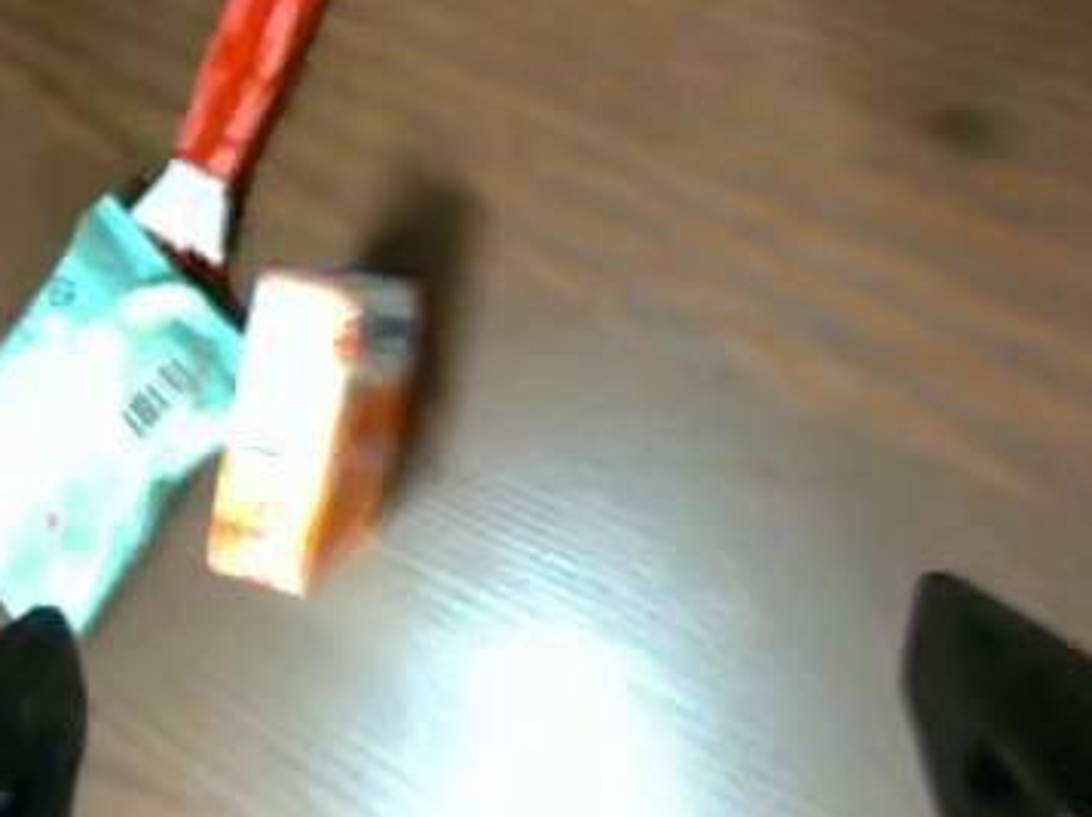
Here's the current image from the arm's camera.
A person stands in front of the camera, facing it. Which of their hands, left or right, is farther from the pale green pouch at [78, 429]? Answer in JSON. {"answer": "left"}
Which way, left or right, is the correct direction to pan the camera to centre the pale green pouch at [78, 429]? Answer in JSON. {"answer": "left"}
